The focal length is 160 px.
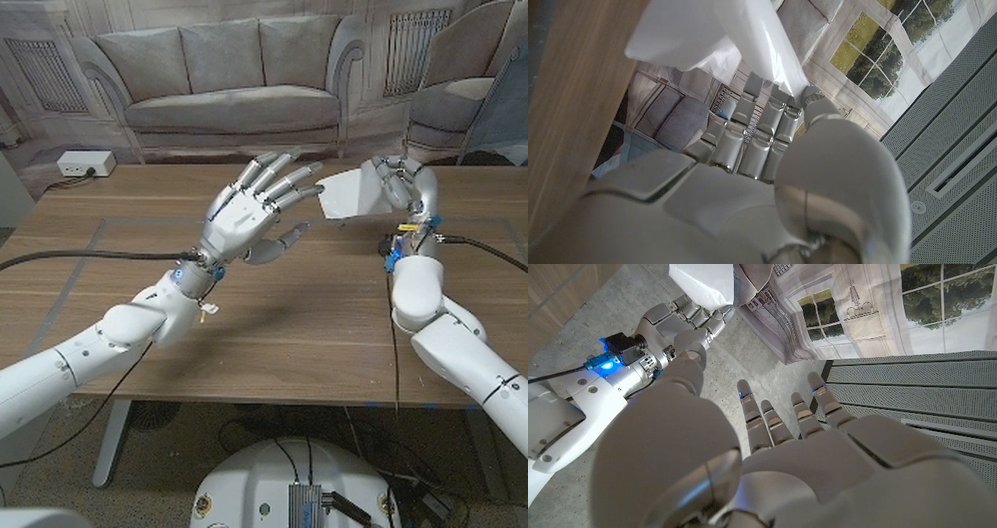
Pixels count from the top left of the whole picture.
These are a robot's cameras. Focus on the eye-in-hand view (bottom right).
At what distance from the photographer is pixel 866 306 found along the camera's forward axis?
54.0 cm

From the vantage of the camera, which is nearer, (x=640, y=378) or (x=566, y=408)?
(x=566, y=408)

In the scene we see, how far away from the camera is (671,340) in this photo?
0.927 ft

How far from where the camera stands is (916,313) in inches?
18.96

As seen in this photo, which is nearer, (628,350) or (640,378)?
(628,350)

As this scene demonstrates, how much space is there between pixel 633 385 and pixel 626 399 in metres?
0.020

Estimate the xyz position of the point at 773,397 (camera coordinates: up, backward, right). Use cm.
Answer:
(1.8, -126.0, 11.5)

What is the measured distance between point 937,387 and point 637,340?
63.21 inches

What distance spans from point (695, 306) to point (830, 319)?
54.9 centimetres

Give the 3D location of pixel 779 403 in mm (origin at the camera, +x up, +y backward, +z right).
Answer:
(-24, -1298, 159)

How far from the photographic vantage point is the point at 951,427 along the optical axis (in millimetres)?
958

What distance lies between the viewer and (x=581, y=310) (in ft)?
1.920

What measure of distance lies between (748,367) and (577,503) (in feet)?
3.105

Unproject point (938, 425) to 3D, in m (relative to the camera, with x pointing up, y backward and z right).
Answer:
(-0.143, -1.000, 1.097)

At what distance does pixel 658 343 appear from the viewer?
0.262 meters

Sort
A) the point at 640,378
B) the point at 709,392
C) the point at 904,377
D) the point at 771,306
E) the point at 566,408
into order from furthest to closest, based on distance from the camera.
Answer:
the point at 904,377 → the point at 709,392 → the point at 771,306 → the point at 640,378 → the point at 566,408

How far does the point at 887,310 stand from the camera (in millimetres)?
512

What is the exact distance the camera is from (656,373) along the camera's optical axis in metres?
0.281

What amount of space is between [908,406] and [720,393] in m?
1.280

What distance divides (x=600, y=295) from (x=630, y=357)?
0.666 meters

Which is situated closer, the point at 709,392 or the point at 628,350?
the point at 628,350

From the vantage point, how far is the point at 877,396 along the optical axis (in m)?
1.290

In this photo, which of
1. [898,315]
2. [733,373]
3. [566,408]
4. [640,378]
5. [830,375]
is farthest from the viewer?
[830,375]
